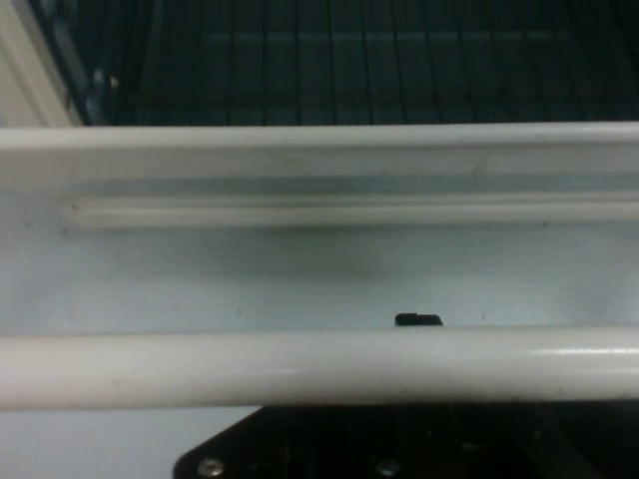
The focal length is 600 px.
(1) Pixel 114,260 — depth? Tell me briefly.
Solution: Relative to the camera, pixel 114,260 sits at a depth of 37.8 cm.
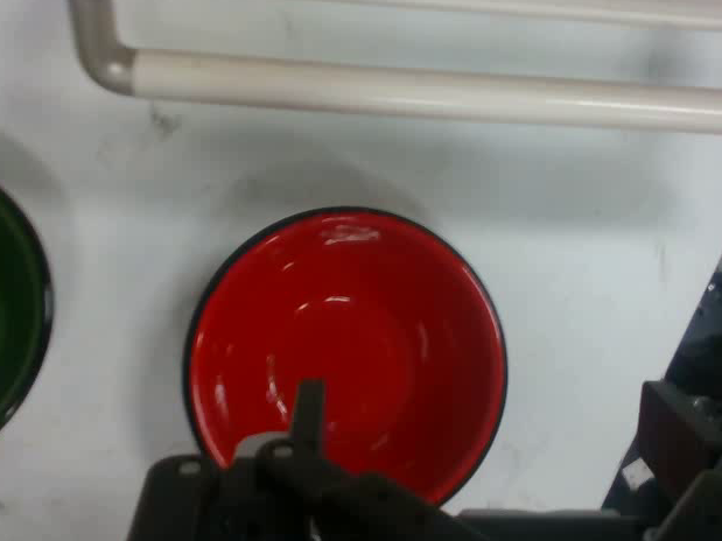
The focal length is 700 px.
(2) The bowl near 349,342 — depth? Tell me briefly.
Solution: Relative to the camera, the bowl near 349,342 sits at a depth of 39.2 cm.
